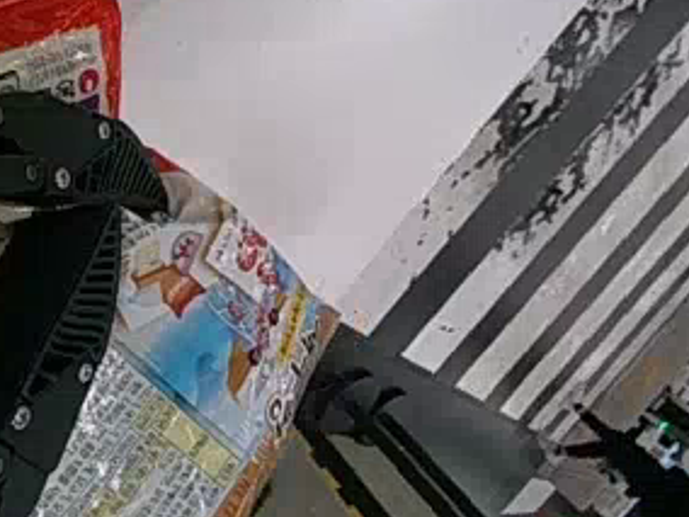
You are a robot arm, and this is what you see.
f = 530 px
Query: So how far is pixel (340, 15) from pixel (525, 239) (cm)?
Result: 226 centimeters.
Query: Does pixel (527, 108) sit beyond the 420 centimeters mark from the camera? Reply YES or NO.
Result: NO.
Query: quick check: pixel (340, 15) or pixel (474, 260) closer to cam?
Result: Pixel (340, 15).
Query: What's the depth to pixel (682, 95) (cm)?
Result: 264 centimeters.
Query: Any idea how far pixel (527, 108) is from pixel (474, 260) (cm)?
Result: 67 centimeters.
Query: From the camera's point of view, is pixel (525, 239) more than 310 centimeters away? Reply YES or NO.
Result: NO.
Query: distance camera pixel (423, 401)
Answer in cm.
Result: 278 centimeters.
